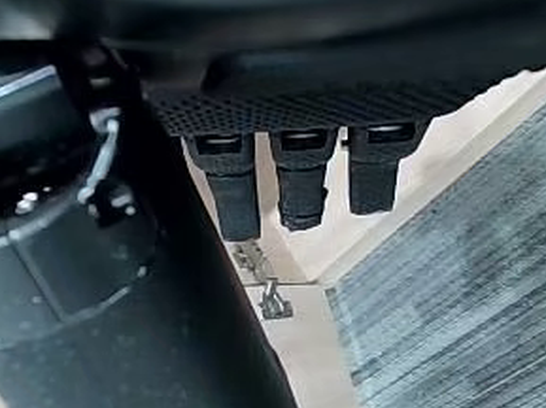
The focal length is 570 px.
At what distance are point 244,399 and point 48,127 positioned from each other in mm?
43

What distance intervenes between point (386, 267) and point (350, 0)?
67.7 centimetres

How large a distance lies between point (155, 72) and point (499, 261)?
63.1 centimetres

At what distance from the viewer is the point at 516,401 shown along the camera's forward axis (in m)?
0.612

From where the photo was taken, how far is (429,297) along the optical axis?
0.678m

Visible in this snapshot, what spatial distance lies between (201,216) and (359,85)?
2.6 centimetres

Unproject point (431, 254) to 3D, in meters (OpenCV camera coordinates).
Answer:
(0.186, 0.061, 0.681)

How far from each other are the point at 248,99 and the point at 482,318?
2.053ft

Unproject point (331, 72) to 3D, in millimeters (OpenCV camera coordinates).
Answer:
(7, -15, 69)

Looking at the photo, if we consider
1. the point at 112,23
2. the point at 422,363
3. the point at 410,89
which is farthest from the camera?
the point at 422,363

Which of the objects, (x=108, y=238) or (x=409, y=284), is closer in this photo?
(x=108, y=238)

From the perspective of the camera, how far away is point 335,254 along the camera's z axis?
2.281 feet

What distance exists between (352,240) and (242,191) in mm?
524

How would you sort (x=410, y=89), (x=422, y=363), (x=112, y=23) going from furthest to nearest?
1. (x=422, y=363)
2. (x=410, y=89)
3. (x=112, y=23)

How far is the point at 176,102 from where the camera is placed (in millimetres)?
79

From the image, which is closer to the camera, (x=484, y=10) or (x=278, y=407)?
(x=484, y=10)

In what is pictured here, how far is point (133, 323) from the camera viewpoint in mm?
65

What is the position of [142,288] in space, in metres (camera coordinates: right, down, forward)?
(-0.015, 0.010, 0.065)

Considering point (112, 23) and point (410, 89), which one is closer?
point (112, 23)

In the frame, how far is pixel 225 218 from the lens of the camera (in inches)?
7.23

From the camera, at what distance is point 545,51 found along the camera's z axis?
0.222ft

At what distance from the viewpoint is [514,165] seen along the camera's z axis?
2.091ft

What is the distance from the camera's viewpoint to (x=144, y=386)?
0.067m
